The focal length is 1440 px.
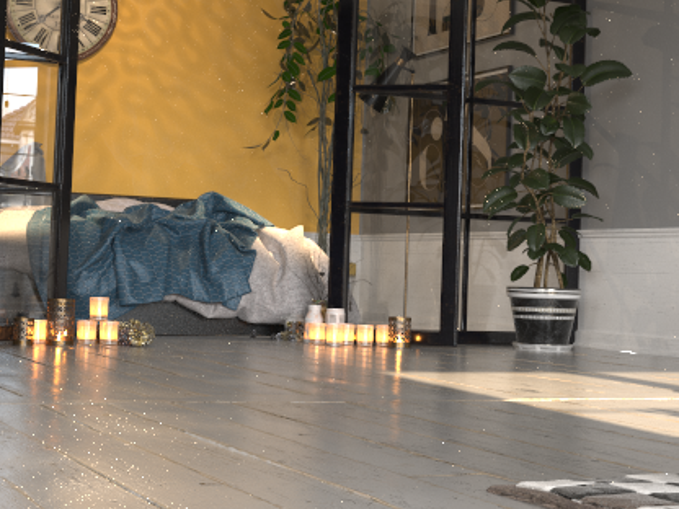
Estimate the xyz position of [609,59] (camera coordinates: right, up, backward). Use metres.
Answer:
(1.37, 0.99, -7.24)

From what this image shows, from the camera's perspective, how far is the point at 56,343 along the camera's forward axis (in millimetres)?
5861

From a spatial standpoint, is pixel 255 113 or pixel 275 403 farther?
pixel 255 113

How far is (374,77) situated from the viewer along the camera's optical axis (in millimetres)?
6821

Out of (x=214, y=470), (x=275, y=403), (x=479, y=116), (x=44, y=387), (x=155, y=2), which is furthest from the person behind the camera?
(x=155, y=2)

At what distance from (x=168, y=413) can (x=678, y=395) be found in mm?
1713

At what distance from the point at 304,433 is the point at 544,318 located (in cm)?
389

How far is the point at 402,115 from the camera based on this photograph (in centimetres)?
677

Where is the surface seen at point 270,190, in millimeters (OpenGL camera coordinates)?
(-458, 430, -9588)

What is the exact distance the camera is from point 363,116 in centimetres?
684

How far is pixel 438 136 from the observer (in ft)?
22.0

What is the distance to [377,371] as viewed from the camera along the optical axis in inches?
196

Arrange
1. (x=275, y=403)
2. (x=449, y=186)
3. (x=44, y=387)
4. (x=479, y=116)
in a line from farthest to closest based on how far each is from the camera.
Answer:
(x=479, y=116) > (x=449, y=186) > (x=44, y=387) > (x=275, y=403)

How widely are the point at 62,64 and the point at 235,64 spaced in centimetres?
329

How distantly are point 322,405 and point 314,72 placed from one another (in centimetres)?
589

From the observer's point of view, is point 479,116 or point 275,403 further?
point 479,116

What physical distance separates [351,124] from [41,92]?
59.6 inches

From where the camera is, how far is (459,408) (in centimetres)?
368

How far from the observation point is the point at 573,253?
6747 mm

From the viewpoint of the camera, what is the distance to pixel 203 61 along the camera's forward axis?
9390 millimetres

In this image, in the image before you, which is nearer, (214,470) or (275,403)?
(214,470)

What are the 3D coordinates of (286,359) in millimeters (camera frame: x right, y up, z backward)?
(-197, -393, -5455)

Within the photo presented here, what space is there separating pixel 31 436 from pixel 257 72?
22.6 ft
